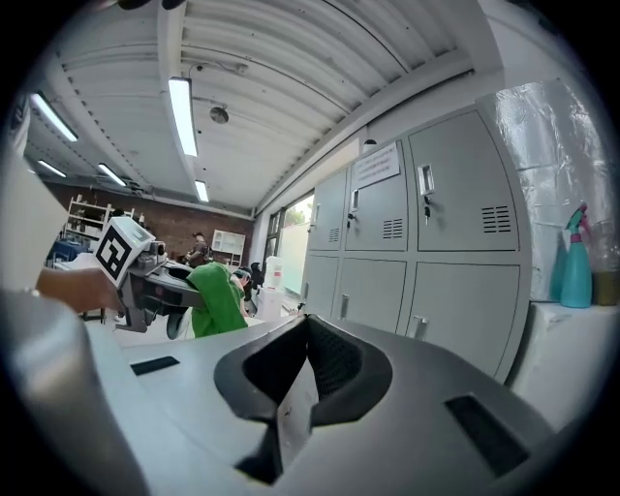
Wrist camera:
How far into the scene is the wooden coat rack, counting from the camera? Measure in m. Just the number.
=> No wooden coat rack in view.
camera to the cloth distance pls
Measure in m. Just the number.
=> 0.176
